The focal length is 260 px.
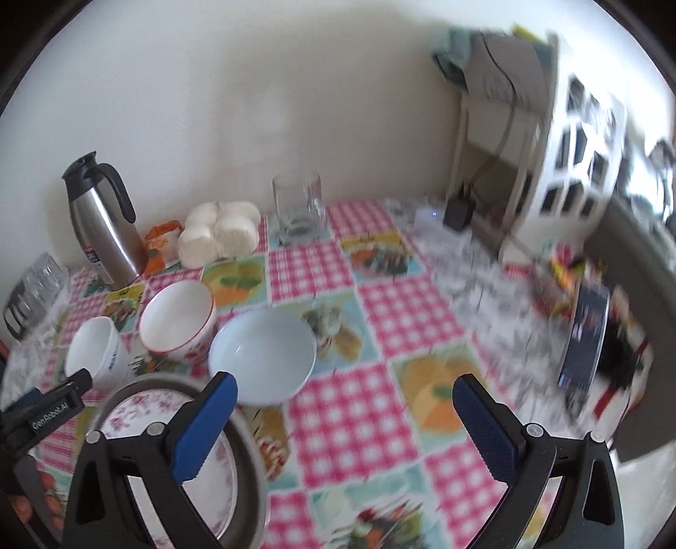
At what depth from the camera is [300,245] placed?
45.0 centimetres

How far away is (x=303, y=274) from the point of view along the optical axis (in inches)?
15.58

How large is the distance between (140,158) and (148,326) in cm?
38.8

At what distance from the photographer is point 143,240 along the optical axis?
0.415 metres

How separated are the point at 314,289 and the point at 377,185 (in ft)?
1.143

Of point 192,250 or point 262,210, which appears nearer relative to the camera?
point 192,250

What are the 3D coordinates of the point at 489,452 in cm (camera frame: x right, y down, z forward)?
(5.1, 5.4, 6.8)

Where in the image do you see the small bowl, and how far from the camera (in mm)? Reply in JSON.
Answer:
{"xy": [262, 355], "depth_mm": 276}

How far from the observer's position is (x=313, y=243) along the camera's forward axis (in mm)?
455

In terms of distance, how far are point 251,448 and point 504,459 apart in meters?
0.201

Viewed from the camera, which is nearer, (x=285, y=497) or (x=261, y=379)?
(x=285, y=497)

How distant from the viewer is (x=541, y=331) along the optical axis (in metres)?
0.325

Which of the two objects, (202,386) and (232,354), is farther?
(232,354)

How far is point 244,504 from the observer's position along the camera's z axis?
0.156m

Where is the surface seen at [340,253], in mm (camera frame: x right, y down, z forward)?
(-4, -74, 433)

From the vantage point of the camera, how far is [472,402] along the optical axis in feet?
0.281

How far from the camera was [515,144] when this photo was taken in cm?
34.4

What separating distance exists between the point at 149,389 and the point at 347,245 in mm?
374
